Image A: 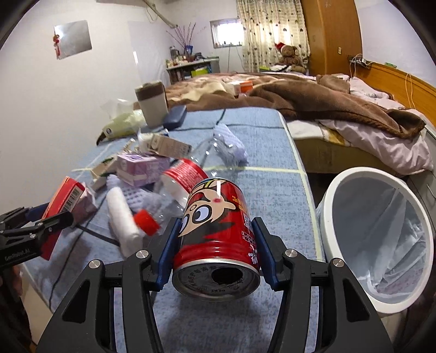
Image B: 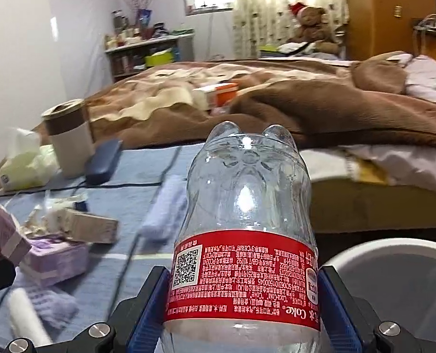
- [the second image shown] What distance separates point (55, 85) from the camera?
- 175.1 centimetres.
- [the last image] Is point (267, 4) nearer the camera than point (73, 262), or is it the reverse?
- Point (73, 262).
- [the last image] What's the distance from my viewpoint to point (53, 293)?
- 23.6 centimetres.
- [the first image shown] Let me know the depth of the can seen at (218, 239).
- 8.4 centimetres.
